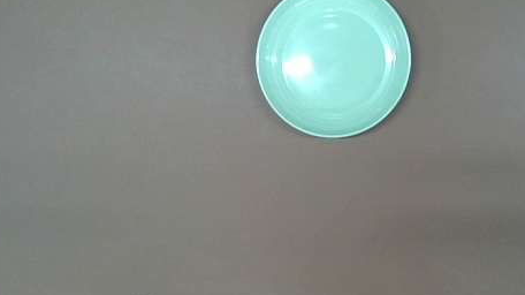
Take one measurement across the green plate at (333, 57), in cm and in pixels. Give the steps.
Real size ~ 19.8 cm
Edges: (257, 58), (410, 58)
Size in pixels = 410 - 257 = 153 px
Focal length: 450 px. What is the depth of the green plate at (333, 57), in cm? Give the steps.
Depth = focal length * real size / size in pixels = 450 * 19.8 / 153 = 58.2 cm
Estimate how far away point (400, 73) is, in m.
0.58
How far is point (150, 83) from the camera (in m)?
0.62
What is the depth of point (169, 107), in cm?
62.1
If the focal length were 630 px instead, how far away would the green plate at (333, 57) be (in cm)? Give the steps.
Depth = focal length * real size / size in pixels = 630 * 19.8 / 153 = 81.5 cm
